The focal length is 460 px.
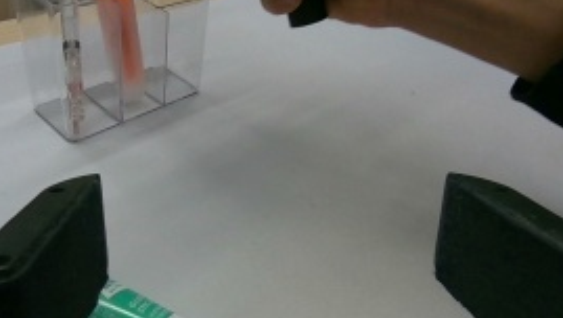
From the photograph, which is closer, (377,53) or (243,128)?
(243,128)

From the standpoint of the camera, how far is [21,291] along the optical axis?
0.060 m

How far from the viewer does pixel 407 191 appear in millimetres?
342

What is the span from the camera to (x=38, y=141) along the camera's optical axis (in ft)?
1.004

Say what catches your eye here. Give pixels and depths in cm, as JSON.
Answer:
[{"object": "orange marker", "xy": [116, 5], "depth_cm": 27.9}]

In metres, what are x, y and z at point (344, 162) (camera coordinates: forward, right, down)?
(0.355, 0.047, 0.003)

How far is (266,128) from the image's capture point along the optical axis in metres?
0.371

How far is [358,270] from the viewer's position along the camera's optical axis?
0.273m

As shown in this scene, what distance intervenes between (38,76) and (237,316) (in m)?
0.214

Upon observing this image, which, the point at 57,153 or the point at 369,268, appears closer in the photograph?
the point at 369,268

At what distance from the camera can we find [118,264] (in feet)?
0.792

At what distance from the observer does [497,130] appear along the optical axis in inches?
17.16

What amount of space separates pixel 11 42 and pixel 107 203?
28.4 centimetres

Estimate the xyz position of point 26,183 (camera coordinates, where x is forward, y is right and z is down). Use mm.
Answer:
(274, -163, 15)

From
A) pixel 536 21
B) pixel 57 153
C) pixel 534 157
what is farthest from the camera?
pixel 534 157

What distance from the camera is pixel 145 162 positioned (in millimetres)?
311

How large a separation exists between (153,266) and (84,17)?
0.508ft

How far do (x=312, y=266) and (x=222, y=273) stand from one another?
53 millimetres
